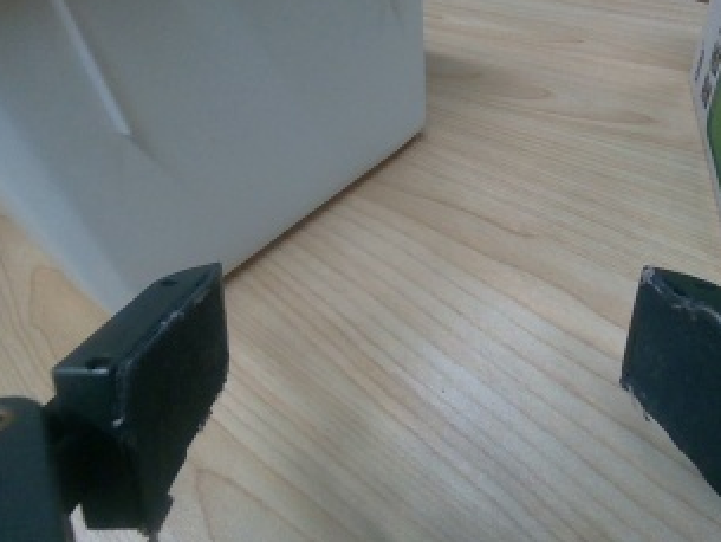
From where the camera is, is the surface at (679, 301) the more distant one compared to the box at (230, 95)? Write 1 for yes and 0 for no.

0

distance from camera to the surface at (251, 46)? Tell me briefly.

15.1 cm or so.

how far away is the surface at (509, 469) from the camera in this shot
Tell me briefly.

I'd say 12.5 cm.

